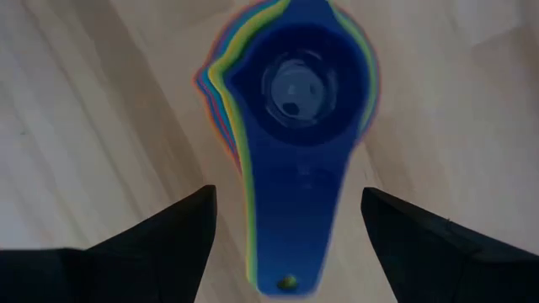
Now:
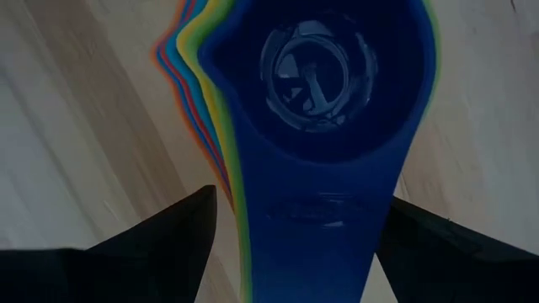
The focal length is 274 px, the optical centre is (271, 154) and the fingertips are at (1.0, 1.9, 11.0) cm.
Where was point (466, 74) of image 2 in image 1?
[423, 79]
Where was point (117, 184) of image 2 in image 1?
[154, 175]
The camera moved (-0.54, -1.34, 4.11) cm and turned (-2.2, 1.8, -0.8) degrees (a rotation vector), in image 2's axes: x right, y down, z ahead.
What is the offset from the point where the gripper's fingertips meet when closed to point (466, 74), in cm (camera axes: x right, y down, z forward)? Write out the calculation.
Same point in image 1: (423, 79)
Lens distortion: small
Without the rotation = (423, 79) rotated by (2.2, -1.8, 0.8) degrees = (415, 71)
Shift in x = 415 − 466 = -51 px
Pixels from centre = 415 − 271 = 144 px
Depth = (focal length × move right − pixels from centre × move ahead) ÷ shift = (274 × (-0.54) − 144 × 4.11) ÷ (-51) = (-147.96 − 591.84) ÷ (-51) = -739.8 ÷ (-51) = 14.5 cm
Right of the camera ≈ 10.5 cm
Down from the camera ≈ -4.3 cm
From the fingertips = (right, down, depth) − fingertips = (10.5, -4.3, 14.5) − (1.0, 1.9, 11.0) = (9.5, -6.2, 3.5) cm
Would the fingertips close on that exact spot? no
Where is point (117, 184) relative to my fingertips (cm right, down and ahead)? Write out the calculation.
Same point in image 1: (154, 175)
Lens distortion: small
Without the rotation = (154, 175) rotated by (2.2, -1.8, 0.8) degrees = (144, 163)
Shift in x = 144 − 117 = 27 px
Pixels from centre = 144 − 271 = -127 px
Depth = (focal length × move right − pixels from centre × move ahead) ÷ shift = (274 × (-0.54) − (-127) × 4.11) ÷ 27 = (-147.96 − (-521.97)) ÷ 27 = 374.01 ÷ 27 = 13.9 cm
Right of the camera = (x − centre x) × depth ÷ focal length = (117 − 271) × 13.9 ÷ 274 = -7.8 cm
Down from the camera = (y − centre y) × depth ÷ focal length = (184 − 154) × 13.9 ÷ 274 = 1.5 cm
From the fingertips = (right, down, depth) − fingertips = (-7.8, 1.5, 13.9) − (1.0, 1.9, 11.0) = (-8.8, -0.4, 2.9) cm
Would the fingertips close on that exact spot? no
